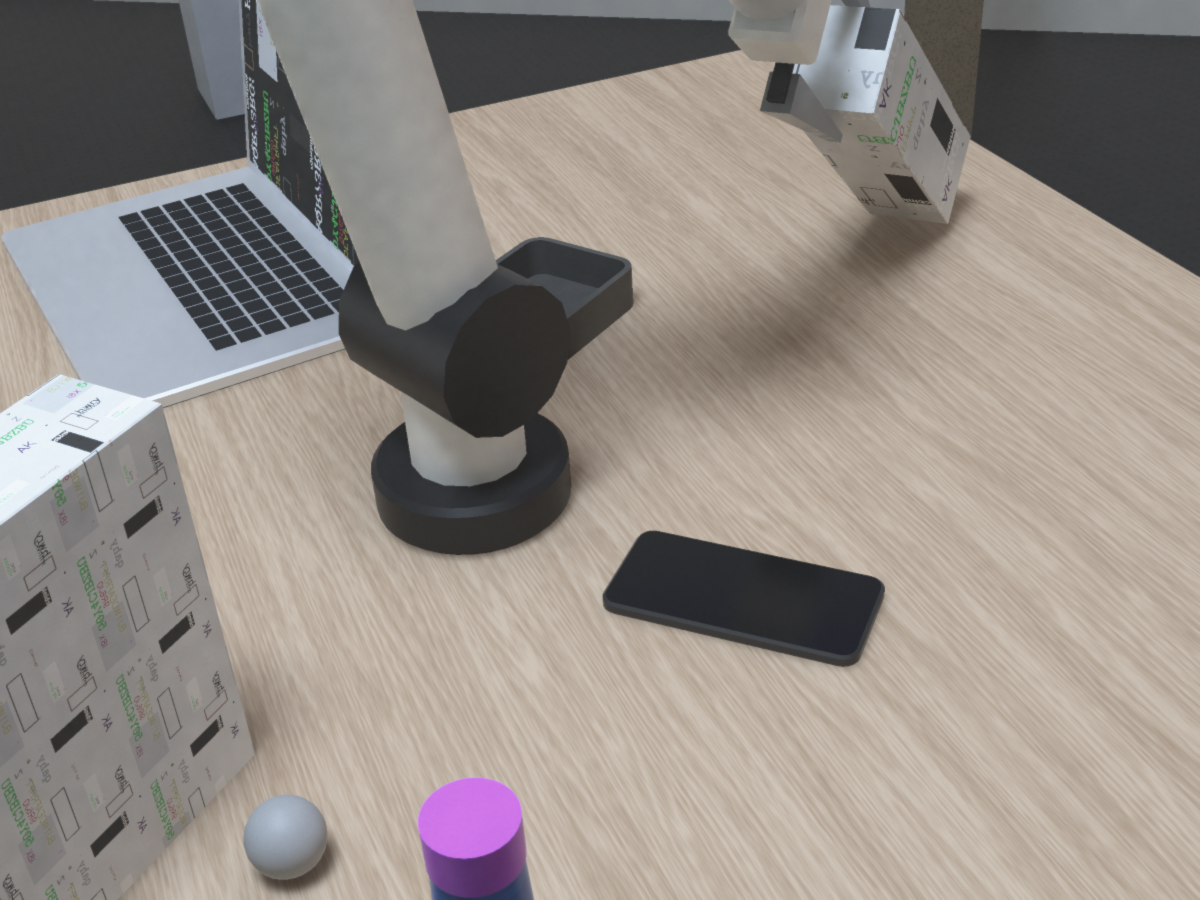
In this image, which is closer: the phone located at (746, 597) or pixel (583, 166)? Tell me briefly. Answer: Should be the phone located at (746, 597).
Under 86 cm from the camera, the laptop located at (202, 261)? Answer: No
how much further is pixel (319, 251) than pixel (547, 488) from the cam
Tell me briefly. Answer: About 31.0 cm.
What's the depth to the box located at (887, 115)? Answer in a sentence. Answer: I'd say 102.2 cm.
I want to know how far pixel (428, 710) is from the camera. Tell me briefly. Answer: Close to 79.5 cm.
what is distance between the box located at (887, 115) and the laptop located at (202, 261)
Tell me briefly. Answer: ~54.8 cm
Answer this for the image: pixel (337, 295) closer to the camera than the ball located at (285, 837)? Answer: No
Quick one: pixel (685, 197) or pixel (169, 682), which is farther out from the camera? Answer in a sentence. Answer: That's pixel (685, 197).
